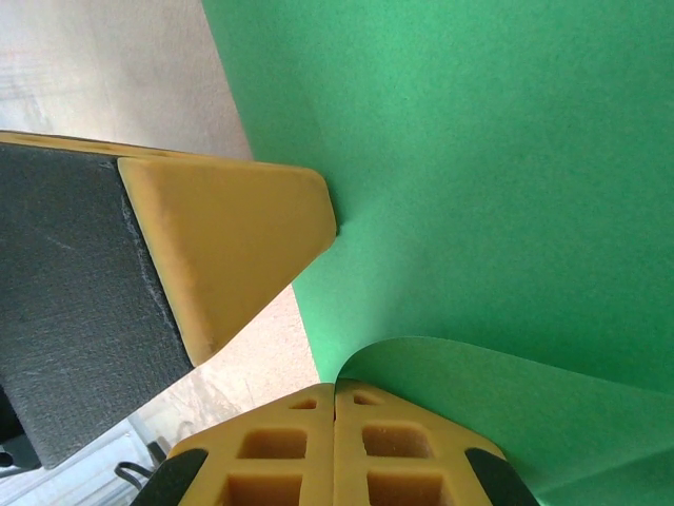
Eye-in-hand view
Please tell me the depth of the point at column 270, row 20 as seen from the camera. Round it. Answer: 8 cm
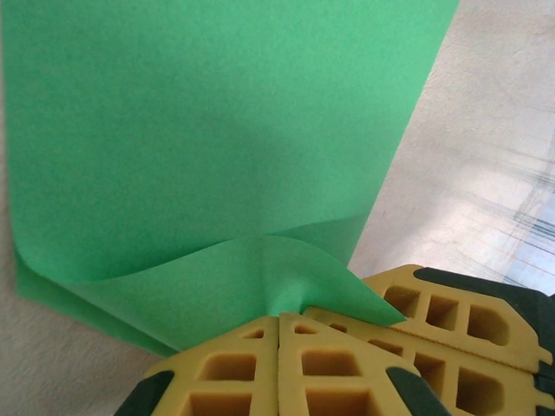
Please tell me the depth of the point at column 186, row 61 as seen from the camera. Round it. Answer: 6 cm
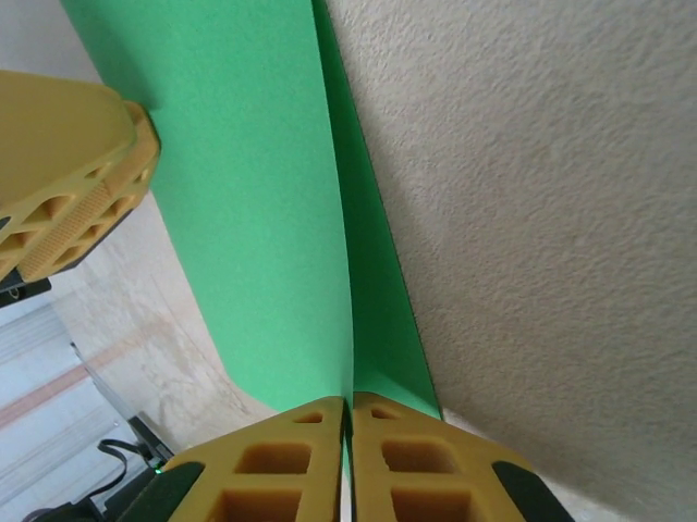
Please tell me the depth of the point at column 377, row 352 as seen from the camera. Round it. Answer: 10 cm
